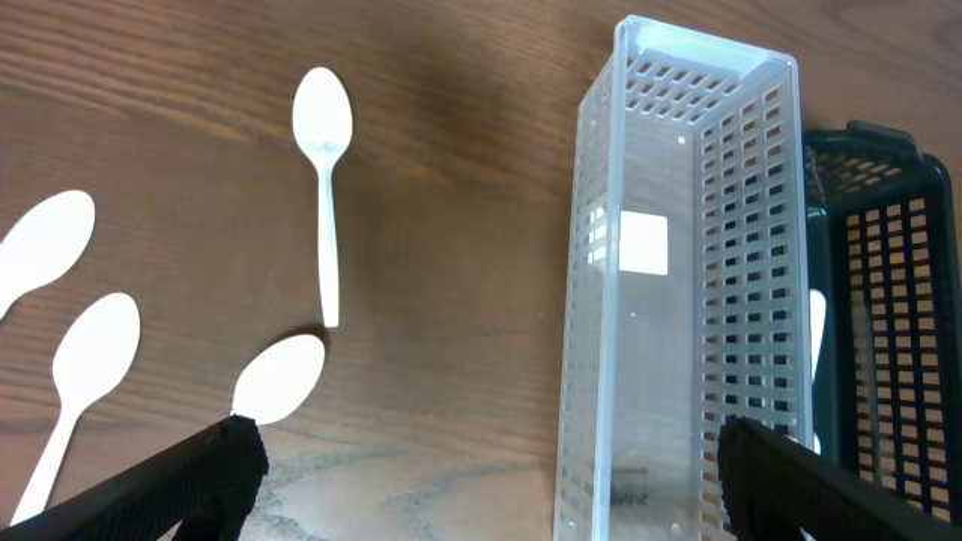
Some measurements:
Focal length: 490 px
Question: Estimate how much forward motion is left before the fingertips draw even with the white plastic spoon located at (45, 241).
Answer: 7.4 inches

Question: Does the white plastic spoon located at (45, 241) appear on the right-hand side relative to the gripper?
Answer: No

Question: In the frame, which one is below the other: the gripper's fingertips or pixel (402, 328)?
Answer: The gripper's fingertips

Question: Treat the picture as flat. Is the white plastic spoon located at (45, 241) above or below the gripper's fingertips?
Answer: Above

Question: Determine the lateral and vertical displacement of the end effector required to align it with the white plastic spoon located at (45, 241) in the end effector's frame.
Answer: Left: 10.0 inches / down: 1.4 inches

